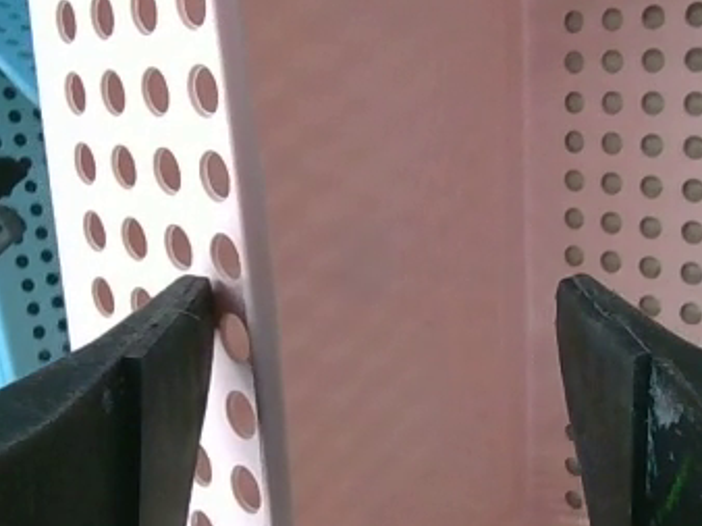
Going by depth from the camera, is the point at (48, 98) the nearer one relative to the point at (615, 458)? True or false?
False.

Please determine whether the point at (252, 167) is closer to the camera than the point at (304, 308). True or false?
True.

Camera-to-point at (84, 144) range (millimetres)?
Around 170 millimetres.

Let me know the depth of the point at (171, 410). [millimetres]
It's roughly 117 millimetres from the lens.

